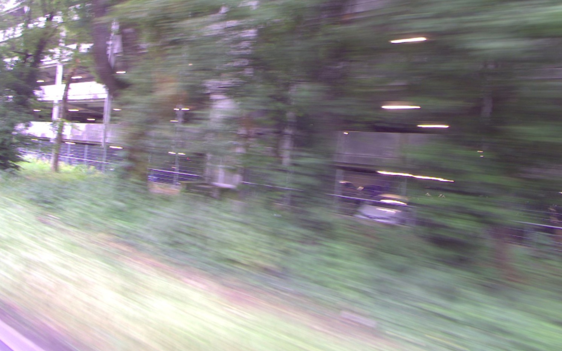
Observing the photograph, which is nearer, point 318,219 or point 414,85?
point 414,85

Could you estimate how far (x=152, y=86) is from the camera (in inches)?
221

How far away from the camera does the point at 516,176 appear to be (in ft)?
15.1

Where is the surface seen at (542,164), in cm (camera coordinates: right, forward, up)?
(316, 434, 13)

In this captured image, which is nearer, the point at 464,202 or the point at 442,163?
the point at 464,202

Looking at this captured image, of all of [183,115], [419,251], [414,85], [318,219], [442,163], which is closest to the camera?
[442,163]

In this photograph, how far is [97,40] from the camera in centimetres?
758

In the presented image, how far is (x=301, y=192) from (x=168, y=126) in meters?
2.13

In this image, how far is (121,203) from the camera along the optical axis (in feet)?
22.7

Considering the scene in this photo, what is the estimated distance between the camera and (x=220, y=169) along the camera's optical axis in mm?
5208

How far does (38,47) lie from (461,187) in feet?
55.5

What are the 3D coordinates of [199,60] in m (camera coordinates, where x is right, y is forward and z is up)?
(-1.07, 4.88, 1.45)

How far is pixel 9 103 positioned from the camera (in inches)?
503

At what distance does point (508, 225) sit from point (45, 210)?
716 cm

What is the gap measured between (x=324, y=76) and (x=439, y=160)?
6.21 ft

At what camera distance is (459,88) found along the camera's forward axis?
169 inches

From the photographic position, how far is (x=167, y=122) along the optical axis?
5909 mm

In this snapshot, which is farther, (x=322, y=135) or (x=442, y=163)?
(x=322, y=135)

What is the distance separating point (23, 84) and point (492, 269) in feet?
51.8

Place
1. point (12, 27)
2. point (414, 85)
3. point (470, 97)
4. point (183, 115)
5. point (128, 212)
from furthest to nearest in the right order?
1. point (12, 27)
2. point (128, 212)
3. point (183, 115)
4. point (414, 85)
5. point (470, 97)

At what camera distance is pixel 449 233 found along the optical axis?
4349 mm

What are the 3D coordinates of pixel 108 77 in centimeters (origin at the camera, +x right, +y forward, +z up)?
(-368, 809, 202)

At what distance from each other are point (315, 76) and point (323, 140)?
2.96ft
